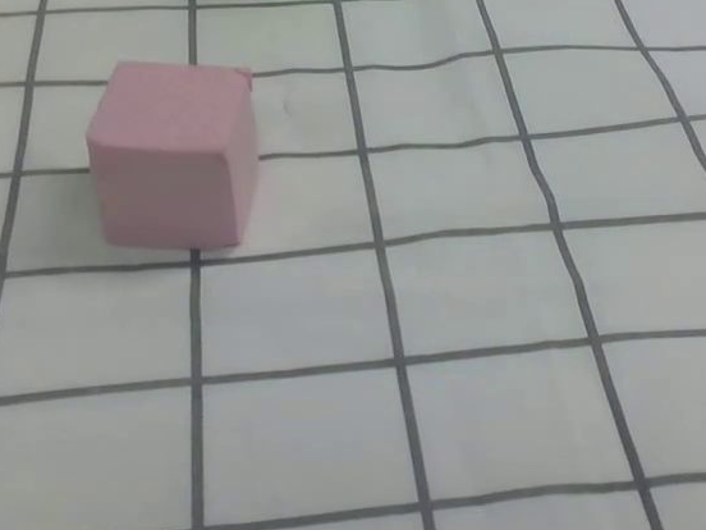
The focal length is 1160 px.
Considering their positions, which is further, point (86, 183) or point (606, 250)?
point (86, 183)

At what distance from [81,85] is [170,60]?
2.9cm

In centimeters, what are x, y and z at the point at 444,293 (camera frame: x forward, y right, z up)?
(29.2, 2.3, -0.7)

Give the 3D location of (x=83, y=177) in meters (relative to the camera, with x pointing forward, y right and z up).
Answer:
(0.326, -0.075, 0.024)

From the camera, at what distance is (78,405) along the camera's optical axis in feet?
0.883

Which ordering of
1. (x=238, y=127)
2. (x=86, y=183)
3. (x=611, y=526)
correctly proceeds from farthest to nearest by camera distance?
(x=86, y=183) > (x=238, y=127) > (x=611, y=526)

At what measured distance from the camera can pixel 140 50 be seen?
0.369 m

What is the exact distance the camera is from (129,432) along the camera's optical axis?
26.4cm

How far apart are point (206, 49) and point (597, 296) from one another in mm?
156

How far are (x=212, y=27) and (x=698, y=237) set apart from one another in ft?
0.564

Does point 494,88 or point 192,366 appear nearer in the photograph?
point 192,366

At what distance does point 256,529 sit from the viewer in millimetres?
246

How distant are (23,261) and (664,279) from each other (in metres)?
0.164

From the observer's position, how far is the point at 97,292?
0.295m

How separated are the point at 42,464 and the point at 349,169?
0.390 ft

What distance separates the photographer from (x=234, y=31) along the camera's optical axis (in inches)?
14.89

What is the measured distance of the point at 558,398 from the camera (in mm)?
268

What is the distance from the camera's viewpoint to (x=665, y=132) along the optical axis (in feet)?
1.100

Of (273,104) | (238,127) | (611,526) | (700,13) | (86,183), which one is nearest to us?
(611,526)

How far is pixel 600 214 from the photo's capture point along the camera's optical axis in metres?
0.311

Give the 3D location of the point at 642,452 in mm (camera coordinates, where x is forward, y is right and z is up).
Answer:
(257, 64, -42)

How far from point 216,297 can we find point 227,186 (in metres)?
0.028

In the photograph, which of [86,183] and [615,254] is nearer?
[615,254]
